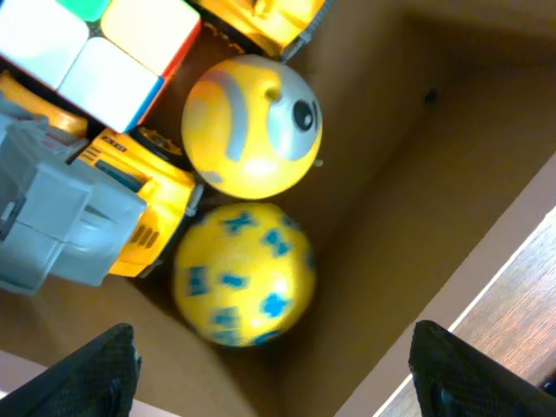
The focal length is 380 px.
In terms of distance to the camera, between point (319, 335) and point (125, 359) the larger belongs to point (319, 335).
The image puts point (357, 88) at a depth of 7.5 inches.
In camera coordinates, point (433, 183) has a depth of 6.6 inches.
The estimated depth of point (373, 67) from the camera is 7.5 inches.
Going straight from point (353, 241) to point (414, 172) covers 1.8 inches.
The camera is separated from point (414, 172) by 7.3 inches.
